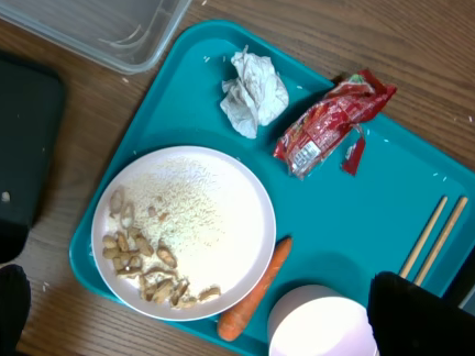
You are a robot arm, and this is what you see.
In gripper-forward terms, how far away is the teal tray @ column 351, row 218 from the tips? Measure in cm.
roughly 26.1 cm
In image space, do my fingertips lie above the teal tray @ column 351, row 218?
nope
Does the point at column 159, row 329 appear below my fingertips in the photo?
yep
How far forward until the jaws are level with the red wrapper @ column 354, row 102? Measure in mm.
roughly 270 mm
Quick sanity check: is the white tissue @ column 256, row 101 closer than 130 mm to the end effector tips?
nope
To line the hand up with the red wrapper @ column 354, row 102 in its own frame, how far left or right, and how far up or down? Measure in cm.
right: 15.3 cm, down: 3.3 cm
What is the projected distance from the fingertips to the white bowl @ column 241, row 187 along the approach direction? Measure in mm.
roughly 246 mm
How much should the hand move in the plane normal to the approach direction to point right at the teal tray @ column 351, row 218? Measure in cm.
right: 17.0 cm, down: 16.4 cm
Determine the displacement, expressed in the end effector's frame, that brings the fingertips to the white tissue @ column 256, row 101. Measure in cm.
right: 5.2 cm, down: 2.5 cm, forward: 24.6 cm
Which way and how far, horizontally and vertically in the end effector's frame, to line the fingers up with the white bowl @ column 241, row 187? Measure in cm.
right: 4.2 cm, down: 11.5 cm
